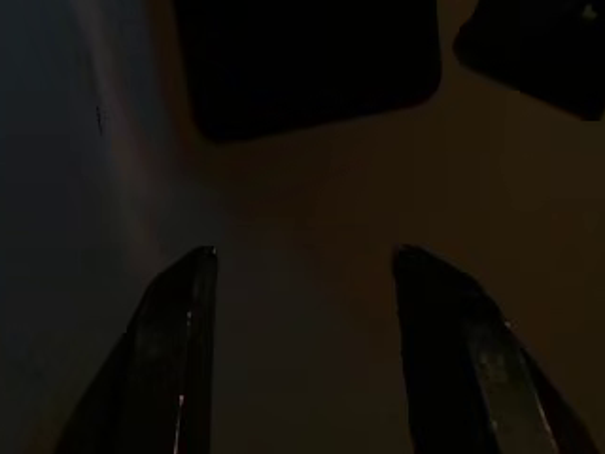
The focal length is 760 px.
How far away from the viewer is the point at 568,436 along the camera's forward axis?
7.7 centimetres

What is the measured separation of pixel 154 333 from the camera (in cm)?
8.6

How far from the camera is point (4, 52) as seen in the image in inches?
6.85

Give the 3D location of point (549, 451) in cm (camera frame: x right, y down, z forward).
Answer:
(2.3, 2.1, 7.5)

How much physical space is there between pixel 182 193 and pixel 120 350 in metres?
0.128

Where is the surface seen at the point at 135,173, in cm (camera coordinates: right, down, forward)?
(-4.6, -1.5, 20.2)

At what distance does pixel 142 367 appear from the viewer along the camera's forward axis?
81 mm

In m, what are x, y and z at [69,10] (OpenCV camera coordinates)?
(-0.058, -0.053, 0.180)

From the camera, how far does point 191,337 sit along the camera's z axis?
87 millimetres

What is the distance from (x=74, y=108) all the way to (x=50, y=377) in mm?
75

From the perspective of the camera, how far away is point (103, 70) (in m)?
0.189

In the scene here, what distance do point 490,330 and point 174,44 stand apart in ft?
0.450

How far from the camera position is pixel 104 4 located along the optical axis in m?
0.184

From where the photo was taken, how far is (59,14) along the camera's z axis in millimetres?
179

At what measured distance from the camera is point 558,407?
8.0 cm
